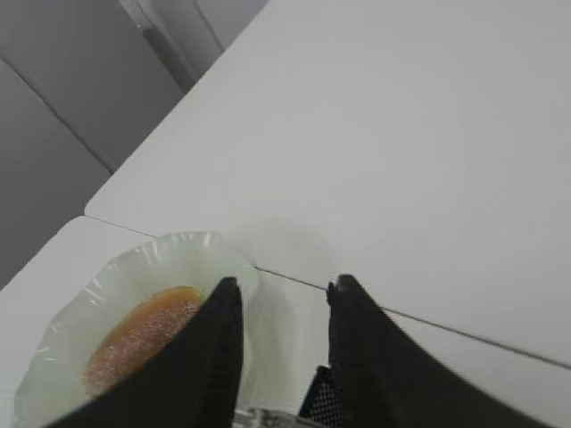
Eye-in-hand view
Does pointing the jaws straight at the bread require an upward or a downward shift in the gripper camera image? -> down
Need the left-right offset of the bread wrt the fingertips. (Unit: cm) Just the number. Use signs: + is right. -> -9.7
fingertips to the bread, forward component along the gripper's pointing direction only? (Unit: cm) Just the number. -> 17.1
